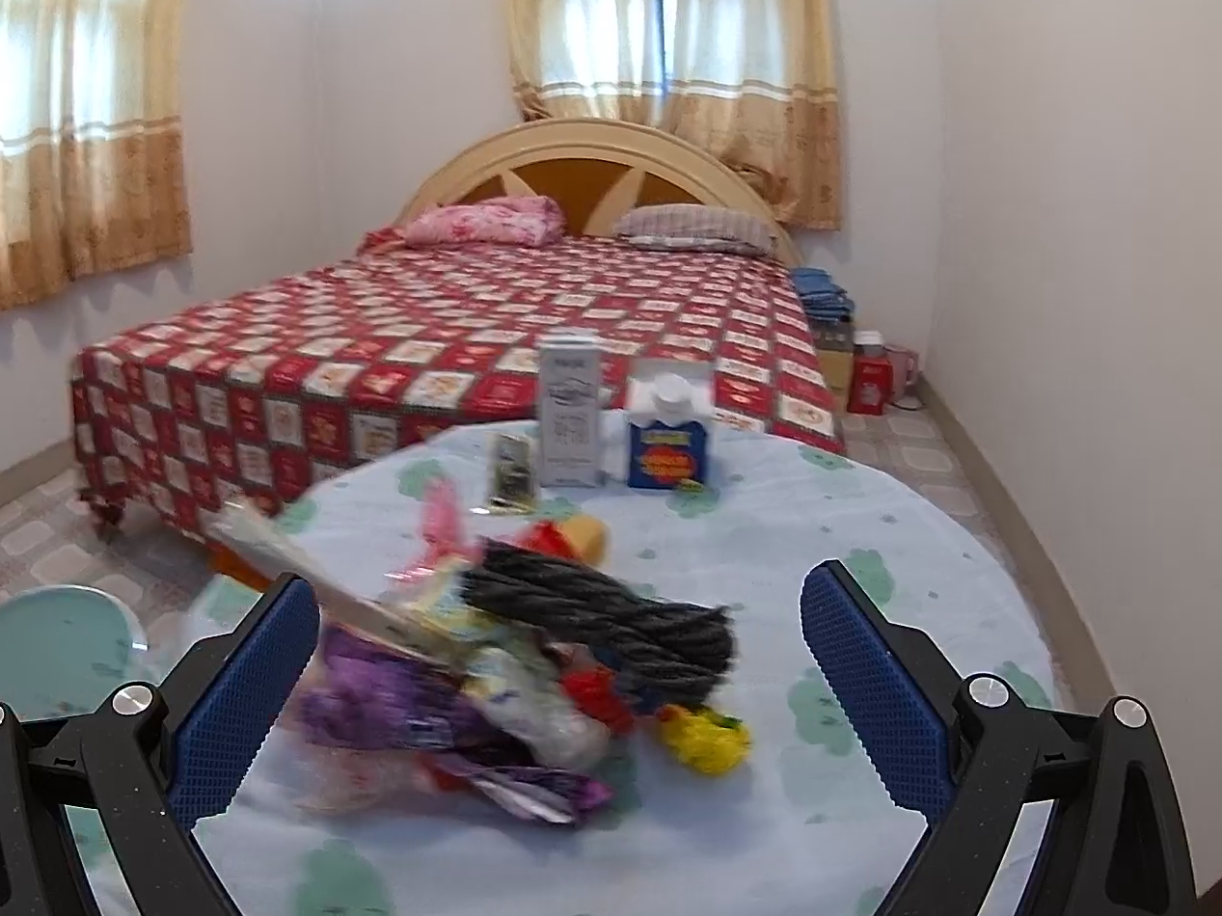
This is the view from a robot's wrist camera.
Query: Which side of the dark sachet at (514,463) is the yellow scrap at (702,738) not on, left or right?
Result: left
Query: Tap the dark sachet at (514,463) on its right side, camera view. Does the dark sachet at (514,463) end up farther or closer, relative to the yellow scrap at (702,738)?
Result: farther
